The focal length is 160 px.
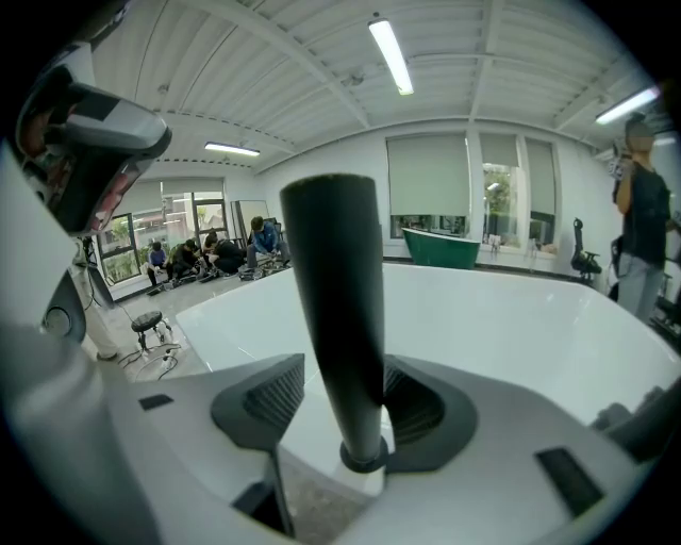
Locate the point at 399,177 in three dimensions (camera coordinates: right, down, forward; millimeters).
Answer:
(1075, -1843, 2675)

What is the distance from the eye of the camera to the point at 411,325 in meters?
0.61

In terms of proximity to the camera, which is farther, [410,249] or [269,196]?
[269,196]

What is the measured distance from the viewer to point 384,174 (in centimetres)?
275.4

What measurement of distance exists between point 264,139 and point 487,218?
4427 millimetres

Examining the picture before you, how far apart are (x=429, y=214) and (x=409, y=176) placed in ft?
2.66

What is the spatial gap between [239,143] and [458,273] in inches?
165.24

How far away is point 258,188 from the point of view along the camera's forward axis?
162.37 inches

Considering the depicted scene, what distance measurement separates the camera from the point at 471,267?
2.02 meters

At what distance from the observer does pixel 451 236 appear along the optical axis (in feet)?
8.61

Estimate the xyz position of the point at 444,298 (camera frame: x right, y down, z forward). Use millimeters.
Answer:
(383, 91, 545)

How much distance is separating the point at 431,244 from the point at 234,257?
346.0cm

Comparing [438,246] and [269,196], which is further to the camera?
[269,196]

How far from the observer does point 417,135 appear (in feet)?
7.36

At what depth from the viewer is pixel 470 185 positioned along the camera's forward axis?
6.935ft

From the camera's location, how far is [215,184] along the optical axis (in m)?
3.28

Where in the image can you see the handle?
[341, 319]

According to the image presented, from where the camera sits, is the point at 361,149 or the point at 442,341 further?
the point at 361,149
